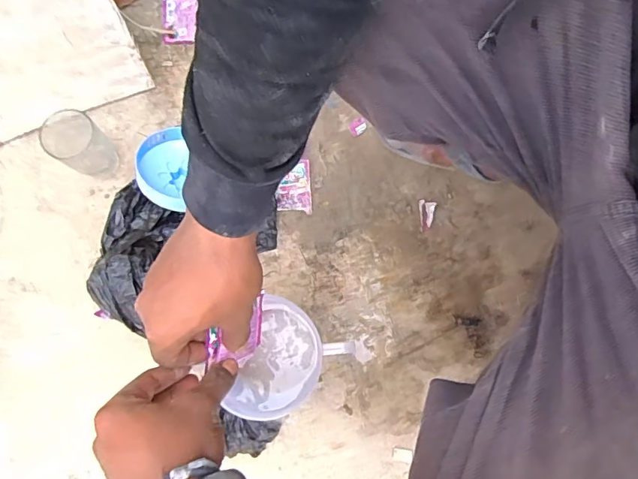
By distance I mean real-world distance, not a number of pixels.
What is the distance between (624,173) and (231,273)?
0.869 feet

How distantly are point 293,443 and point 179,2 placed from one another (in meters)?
0.63

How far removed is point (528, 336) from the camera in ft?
1.18

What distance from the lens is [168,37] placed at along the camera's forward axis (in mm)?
696

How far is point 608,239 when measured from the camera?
31.8cm

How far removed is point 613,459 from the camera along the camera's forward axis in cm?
28.0

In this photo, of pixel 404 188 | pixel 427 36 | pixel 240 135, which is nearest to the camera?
pixel 240 135

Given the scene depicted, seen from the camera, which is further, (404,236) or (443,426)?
(404,236)

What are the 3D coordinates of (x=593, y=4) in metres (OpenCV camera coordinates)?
(0.169, -0.145, 0.294)

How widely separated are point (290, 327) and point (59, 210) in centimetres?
37.5

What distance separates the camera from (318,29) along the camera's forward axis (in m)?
0.24

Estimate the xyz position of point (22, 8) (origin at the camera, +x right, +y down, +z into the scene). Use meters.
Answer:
(-0.348, -0.272, 0.562)

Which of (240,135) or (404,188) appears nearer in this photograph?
(240,135)

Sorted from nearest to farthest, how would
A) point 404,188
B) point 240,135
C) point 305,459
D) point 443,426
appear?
point 240,135 < point 443,426 < point 305,459 < point 404,188

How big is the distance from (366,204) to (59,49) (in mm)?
442

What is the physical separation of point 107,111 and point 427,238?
18.99 inches

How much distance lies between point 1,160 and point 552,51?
691 millimetres

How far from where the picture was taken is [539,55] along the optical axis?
0.31 metres

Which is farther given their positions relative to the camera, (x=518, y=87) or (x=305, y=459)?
(x=305, y=459)

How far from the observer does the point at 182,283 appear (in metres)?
0.33

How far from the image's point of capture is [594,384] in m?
0.30

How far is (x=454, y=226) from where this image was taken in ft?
2.11

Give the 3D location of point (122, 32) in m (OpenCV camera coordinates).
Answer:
(-0.253, -0.266, 0.615)
